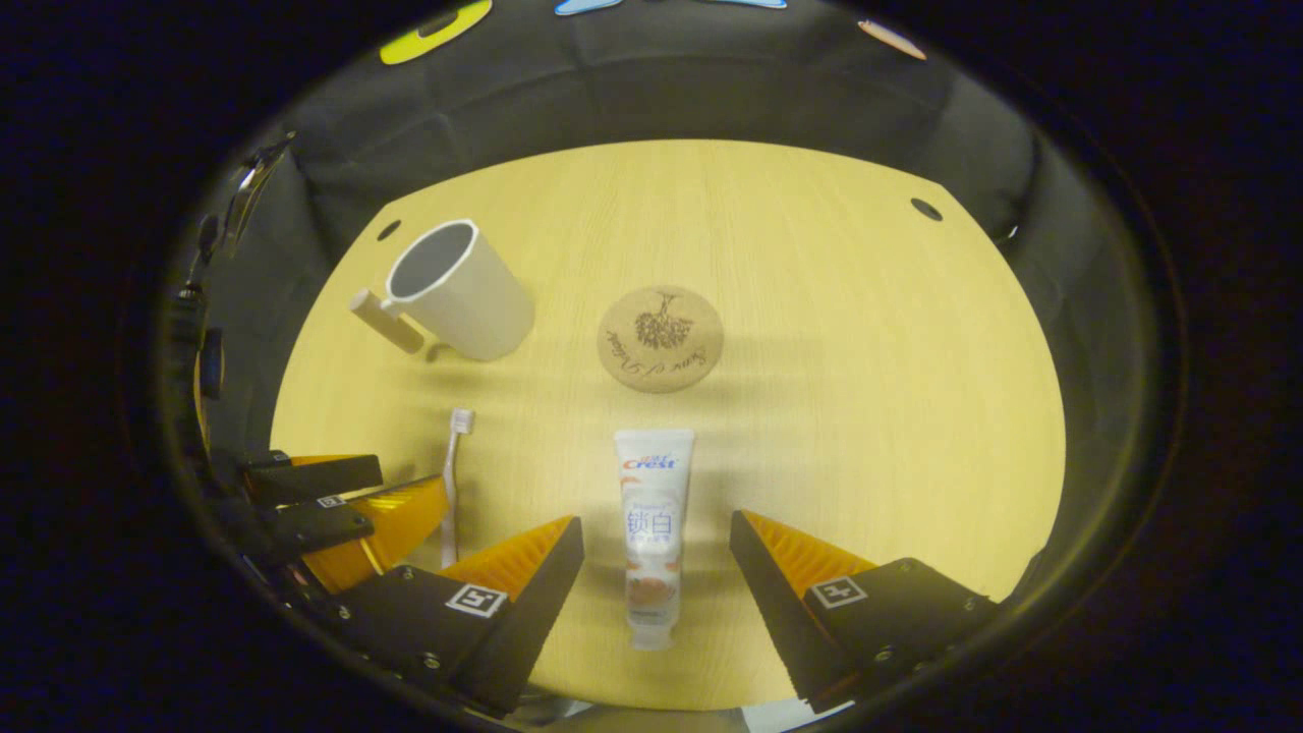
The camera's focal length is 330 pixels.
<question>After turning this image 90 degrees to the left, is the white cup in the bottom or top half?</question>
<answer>Bottom</answer>
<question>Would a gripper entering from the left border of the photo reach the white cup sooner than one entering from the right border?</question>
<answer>Yes</answer>
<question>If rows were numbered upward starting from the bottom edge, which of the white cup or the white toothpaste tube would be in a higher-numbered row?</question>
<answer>The white cup</answer>
